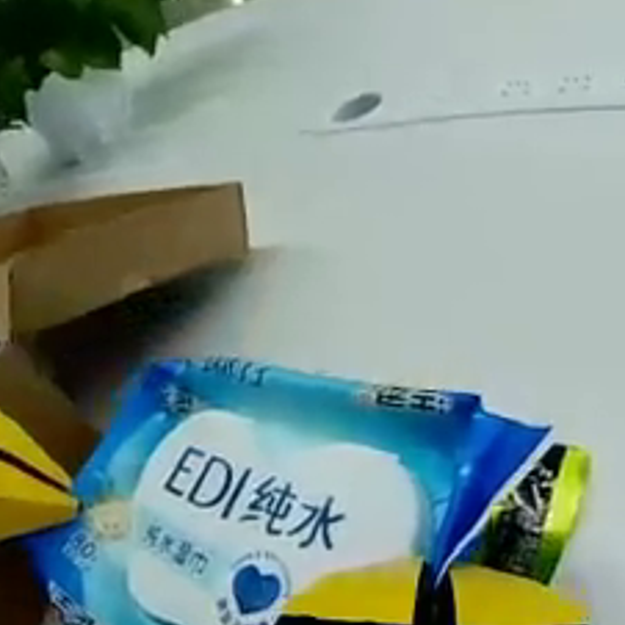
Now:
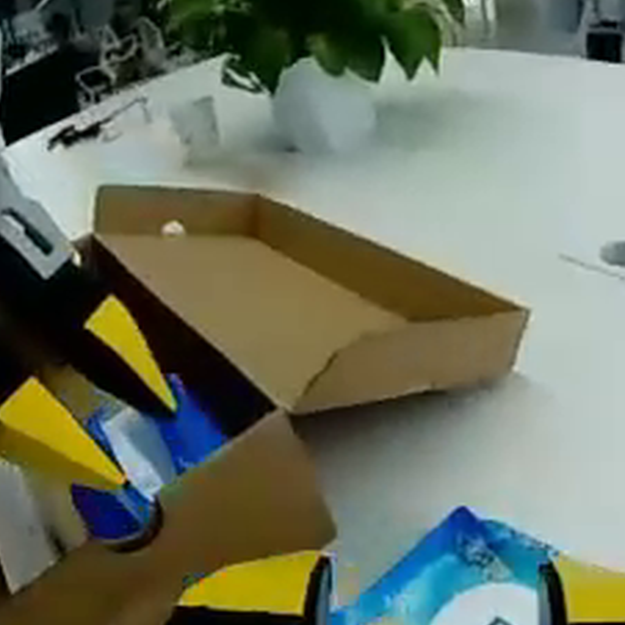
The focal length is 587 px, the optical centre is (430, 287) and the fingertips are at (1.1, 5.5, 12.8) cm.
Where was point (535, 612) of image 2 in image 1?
[223, 429]
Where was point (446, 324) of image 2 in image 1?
[133, 218]
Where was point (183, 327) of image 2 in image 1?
out of view
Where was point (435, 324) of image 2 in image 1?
[119, 219]
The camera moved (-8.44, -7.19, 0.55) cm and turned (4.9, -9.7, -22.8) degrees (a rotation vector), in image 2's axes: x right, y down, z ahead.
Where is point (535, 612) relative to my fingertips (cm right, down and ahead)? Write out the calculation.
Same point in image 1: (223, 429)
Lens distortion: too large to triangulate
Depth ≈ 19.0 cm
Right of the camera ≈ 3.8 cm
Down from the camera ≈ 12.0 cm
From the fingertips = (right, down, depth) − fingertips = (3.8, 12.0, 19.0) − (1.1, 5.5, 12.8) = (2.7, 6.5, 6.2) cm
Would the fingertips close on that exact spot? no
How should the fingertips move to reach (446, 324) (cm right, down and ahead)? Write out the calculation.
Same point in image 1: (133, 218)
Lens distortion: too large to triangulate
Depth ≈ 26.3 cm
Right of the camera = (x − centre x) × depth / focal length = (446 − 430) × 26.3 / 587 = 0.7 cm
Down from the camera = (y − centre y) × depth / focal length = (324 − 287) × 26.3 / 587 = 1.7 cm
From the fingertips = (right, down, depth) − fingertips = (0.7, 1.7, 26.3) − (1.1, 5.5, 12.8) = (-0.4, -3.8, 13.5) cm
Would the fingertips close on that exact spot? no
